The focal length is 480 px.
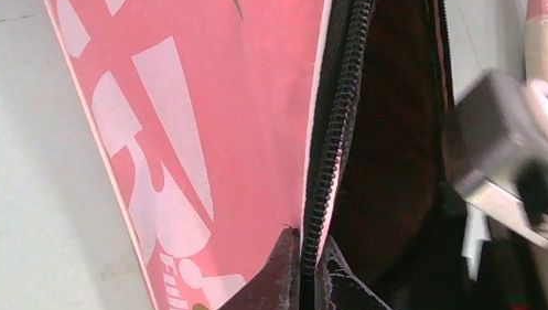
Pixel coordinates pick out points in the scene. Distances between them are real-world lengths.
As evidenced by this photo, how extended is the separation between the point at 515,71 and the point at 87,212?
1.032ft

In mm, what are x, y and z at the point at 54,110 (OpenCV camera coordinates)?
(-118, -23, 269)

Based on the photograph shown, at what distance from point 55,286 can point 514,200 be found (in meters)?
0.236

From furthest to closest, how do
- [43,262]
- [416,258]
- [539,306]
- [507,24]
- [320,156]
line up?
[507,24]
[43,262]
[416,258]
[539,306]
[320,156]

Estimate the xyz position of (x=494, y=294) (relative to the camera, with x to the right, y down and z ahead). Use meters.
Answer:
(0.078, 0.049, 0.158)

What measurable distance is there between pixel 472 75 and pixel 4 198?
1.013ft

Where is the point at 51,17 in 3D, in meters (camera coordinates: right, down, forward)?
(-0.119, -0.074, 0.271)

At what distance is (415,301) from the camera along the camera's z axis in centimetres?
20.3

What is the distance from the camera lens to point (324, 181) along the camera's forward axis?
0.105 m

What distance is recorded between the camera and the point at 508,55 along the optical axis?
0.352m

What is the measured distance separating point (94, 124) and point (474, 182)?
0.705ft

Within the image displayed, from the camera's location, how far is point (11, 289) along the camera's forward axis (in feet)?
0.833

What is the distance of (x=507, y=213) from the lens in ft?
0.383

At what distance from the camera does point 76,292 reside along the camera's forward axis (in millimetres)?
261

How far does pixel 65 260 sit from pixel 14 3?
0.458ft

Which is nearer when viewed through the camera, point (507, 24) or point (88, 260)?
point (88, 260)

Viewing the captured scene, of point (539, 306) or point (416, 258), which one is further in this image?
point (416, 258)

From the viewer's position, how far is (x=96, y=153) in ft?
0.891

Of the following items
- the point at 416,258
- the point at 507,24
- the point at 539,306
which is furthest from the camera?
the point at 507,24

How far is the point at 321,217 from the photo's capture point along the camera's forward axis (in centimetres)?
10.5

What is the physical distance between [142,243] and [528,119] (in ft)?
0.673

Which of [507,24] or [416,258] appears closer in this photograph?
[416,258]

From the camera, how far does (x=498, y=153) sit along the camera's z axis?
0.366 ft
